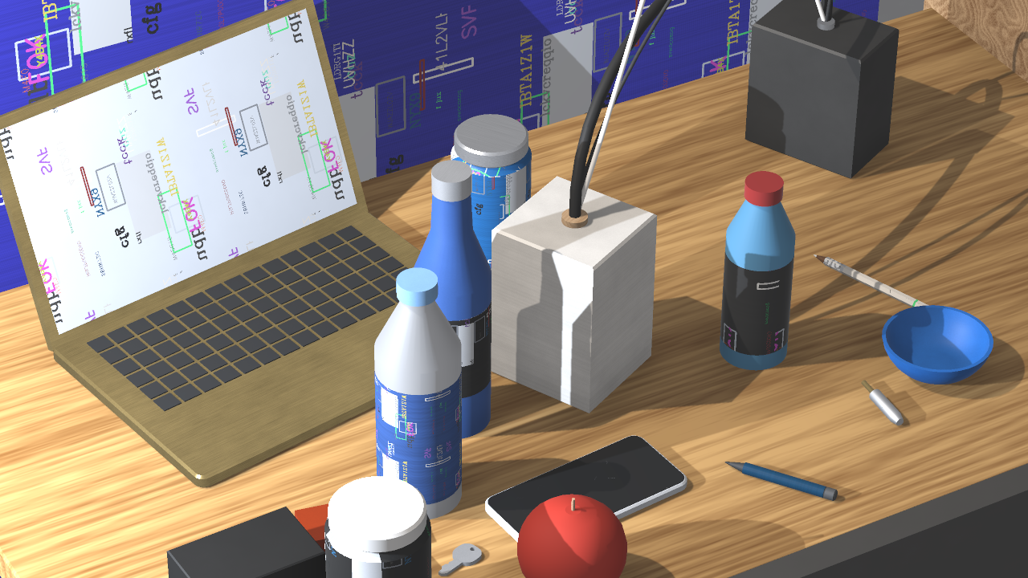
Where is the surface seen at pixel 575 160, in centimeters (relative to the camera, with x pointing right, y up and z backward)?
(4.7, 9.9, -244.3)

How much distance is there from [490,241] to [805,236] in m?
0.285

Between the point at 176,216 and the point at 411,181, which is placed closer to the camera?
the point at 176,216

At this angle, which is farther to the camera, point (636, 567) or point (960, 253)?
point (960, 253)

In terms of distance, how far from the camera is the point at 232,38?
2595mm

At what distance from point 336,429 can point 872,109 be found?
58.6cm

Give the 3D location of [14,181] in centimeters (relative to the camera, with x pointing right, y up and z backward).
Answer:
(-39.2, 8.5, -249.5)

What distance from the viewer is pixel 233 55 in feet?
8.523

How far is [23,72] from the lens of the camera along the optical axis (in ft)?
8.676

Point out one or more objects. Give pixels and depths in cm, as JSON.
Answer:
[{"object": "plug", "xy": [883, 405], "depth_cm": 249.1}]

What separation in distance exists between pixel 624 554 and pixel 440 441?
0.165 metres

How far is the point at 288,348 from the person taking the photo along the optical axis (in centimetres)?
253.8

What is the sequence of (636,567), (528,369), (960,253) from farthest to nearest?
(960,253)
(528,369)
(636,567)

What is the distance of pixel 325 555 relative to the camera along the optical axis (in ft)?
7.363

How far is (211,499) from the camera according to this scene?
2.406 meters

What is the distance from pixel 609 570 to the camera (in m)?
2.281

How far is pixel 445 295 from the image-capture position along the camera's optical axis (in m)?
2.385

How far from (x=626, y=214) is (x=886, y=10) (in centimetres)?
218.2
